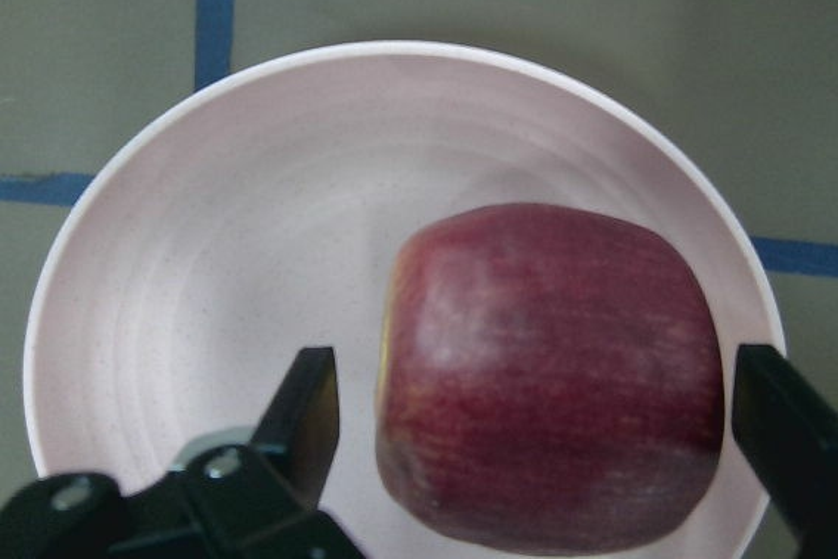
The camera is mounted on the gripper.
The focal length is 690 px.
> Where's the plate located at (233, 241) relative to you, gripper frame, all three ways?
(1) right by 7.9 centimetres, down by 2.2 centimetres, forward by 3.0 centimetres
(2) left by 7.9 centimetres, down by 2.2 centimetres, forward by 3.0 centimetres
(3) left by 7.9 centimetres, up by 2.2 centimetres, forward by 3.0 centimetres
(4) right by 7.9 centimetres, up by 2.2 centimetres, forward by 3.0 centimetres
(3) left by 7.9 centimetres, up by 2.2 centimetres, forward by 3.0 centimetres
